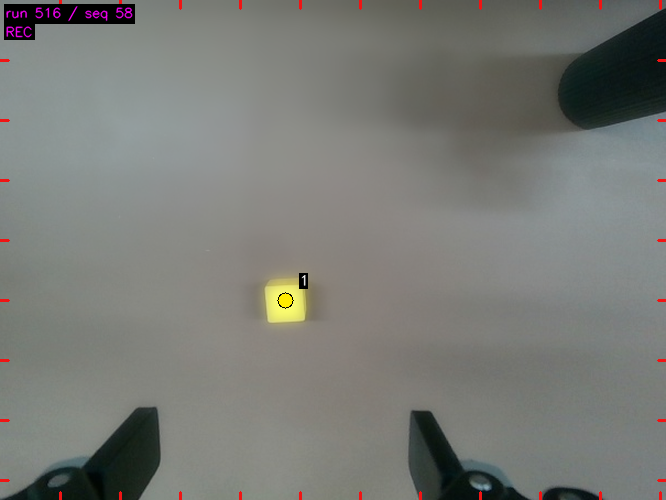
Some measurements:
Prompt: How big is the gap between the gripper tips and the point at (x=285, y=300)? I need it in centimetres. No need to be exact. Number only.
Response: 39

